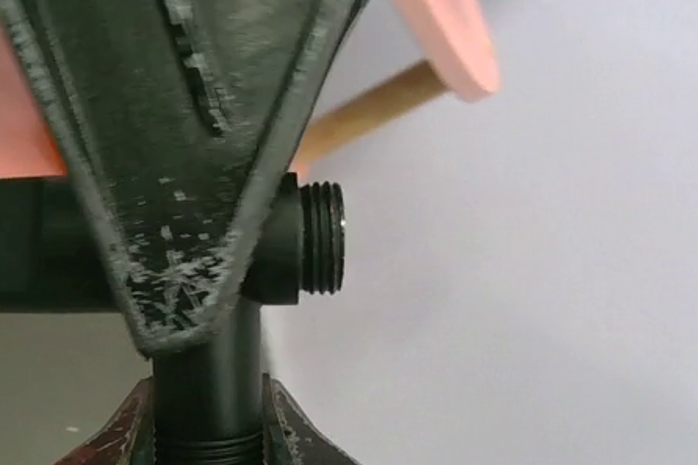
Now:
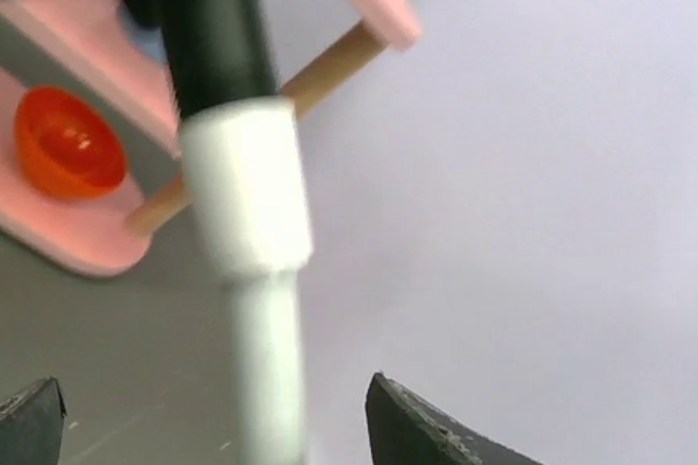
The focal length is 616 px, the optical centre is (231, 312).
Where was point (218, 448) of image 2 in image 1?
hidden
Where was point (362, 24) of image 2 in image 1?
[429, 62]
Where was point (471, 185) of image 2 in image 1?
[518, 226]
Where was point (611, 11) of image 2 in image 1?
out of view
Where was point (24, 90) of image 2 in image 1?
hidden
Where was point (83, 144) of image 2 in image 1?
hidden
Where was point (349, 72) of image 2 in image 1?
[410, 106]
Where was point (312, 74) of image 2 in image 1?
[372, 101]
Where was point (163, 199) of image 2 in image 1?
hidden
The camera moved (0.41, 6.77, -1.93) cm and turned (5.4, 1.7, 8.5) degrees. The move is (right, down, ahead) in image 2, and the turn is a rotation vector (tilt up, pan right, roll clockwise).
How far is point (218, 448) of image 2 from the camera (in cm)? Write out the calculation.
In image 1: hidden, so can't triangulate
Depth: about 62.8 cm
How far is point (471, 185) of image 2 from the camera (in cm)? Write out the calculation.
In image 1: (518, 226)
Lens distortion: small
With the camera's turn undone = (518, 226) rotated by (-5.4, -1.7, -8.5) degrees = (482, 246)
Parallax in y = 246 - 185 = 61 px
Pixels from centre = 246 - 312 = -66 px
Depth = (focal length * move down - pixels from centre * move ahead) / parallax = (616 * 6.77 - (-66) * (-1.93)) / 61 = (4170.32 - 127.38) / 61 = 4042.94 / 61 = 66.3 cm
